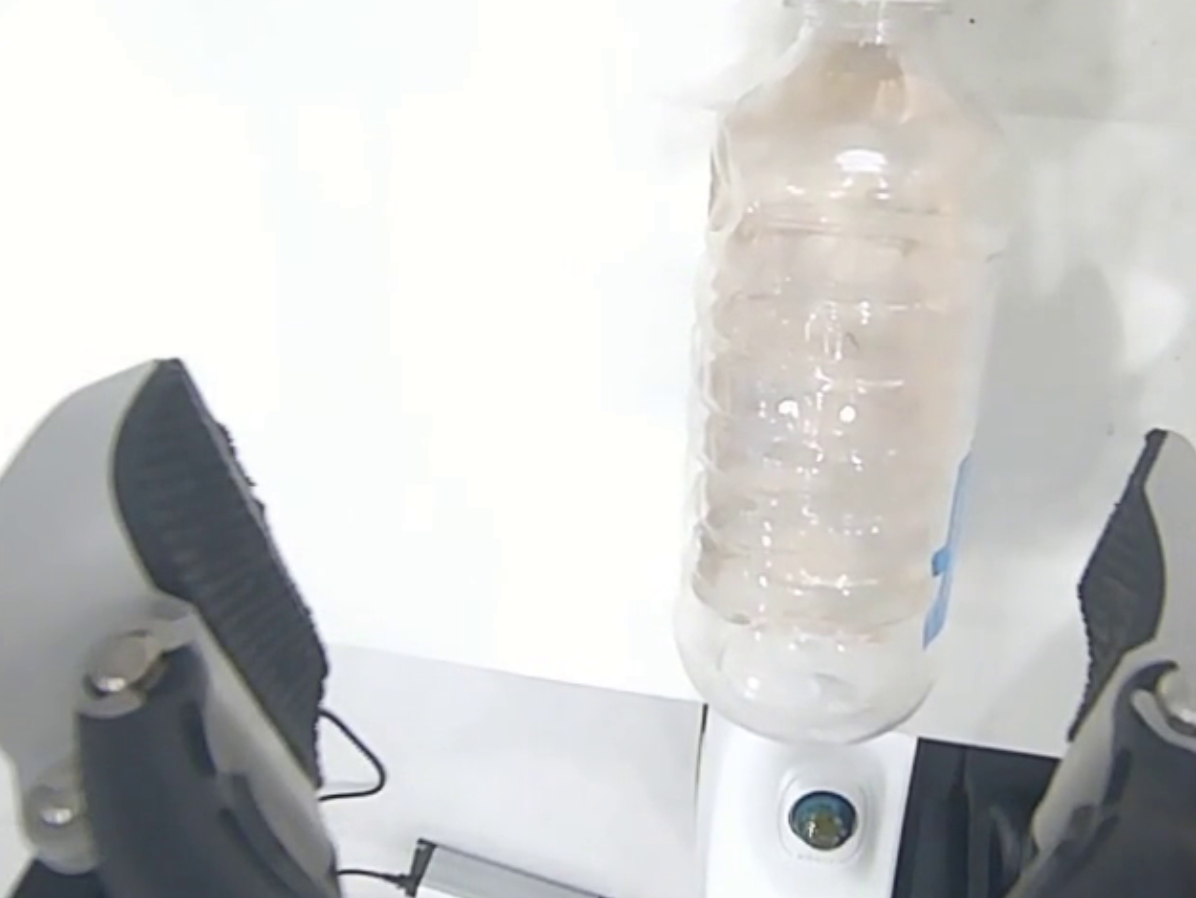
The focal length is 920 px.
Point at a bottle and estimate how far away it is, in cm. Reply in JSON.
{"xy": [856, 184], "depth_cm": 17.1}
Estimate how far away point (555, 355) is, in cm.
24.8
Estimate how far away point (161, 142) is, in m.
0.237
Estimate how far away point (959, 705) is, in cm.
28.0
